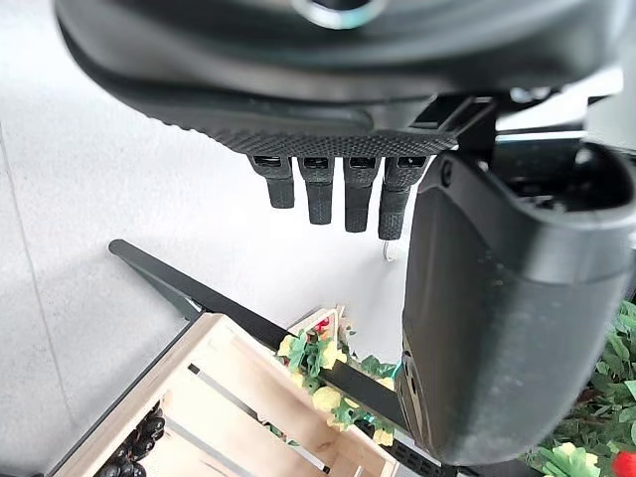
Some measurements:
the spot at (142, 259) depth beyond the spot at (588, 24) ... 535 millimeters.
the spot at (483, 365) range from camera ... 56 millimeters.
the spot at (566, 390) distance from lens ... 56 millimeters.
the spot at (275, 391) depth ... 404 millimeters.
3D dist the spot at (145, 168) to the spot at (483, 365) ... 740 millimeters.
nearest pick (the spot at (145, 168), the spot at (5, 187)) ... The spot at (5, 187).
